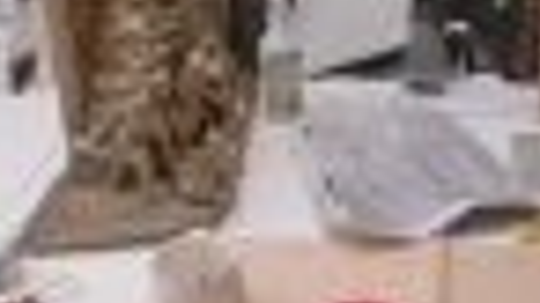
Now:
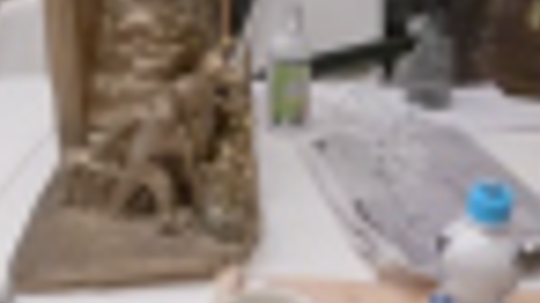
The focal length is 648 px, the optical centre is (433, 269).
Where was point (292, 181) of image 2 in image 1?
[276, 161]
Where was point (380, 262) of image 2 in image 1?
[328, 220]
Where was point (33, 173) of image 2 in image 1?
[52, 164]
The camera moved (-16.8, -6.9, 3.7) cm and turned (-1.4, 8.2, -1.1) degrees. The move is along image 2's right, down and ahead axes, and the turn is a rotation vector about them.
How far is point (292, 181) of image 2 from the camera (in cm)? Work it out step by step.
Match in image 1: (276, 161)
Lens distortion: small
Without the rotation = (276, 161) rotated by (1.4, -8.2, 1.1) degrees = (175, 135)
Disparity in x = 175 - 292 = -117 px
Pixels from centre = 175 - 433 = -258 px
Depth = (focal length * move right - pixels from centre * move ahead) / disparity = (648 * (-16.8) - (-258) * 3.7) / (-117) = (-10886.4 - (-954.6)) / (-117) = -9931.8 / (-117) = 84.9 cm
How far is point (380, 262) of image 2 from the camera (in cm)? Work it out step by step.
Match in image 1: (328, 220)
Lens distortion: small
Without the rotation = (328, 220) rotated by (1.4, -8.2, 1.1) degrees = (231, 199)
Disparity in x = 231 - 380 = -149 px
Pixels from centre = 231 - 433 = -202 px
Depth = (focal length * move right - pixels from centre * move ahead) / disparity = (648 * (-16.8) - (-202) * 3.7) / (-149) = (-10886.4 - (-747.4)) / (-149) = -10139 / (-149) = 68.0 cm
